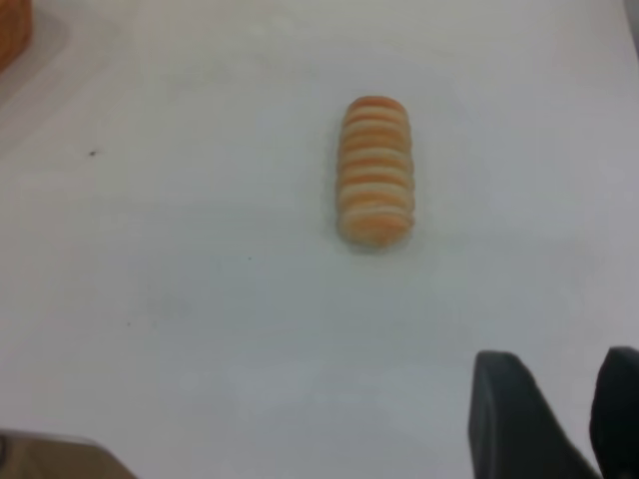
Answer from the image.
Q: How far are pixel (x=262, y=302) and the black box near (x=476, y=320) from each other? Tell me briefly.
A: I can't spot any black box.
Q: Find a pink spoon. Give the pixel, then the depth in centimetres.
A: I can't spot any pink spoon.
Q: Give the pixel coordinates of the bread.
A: (x=376, y=170)
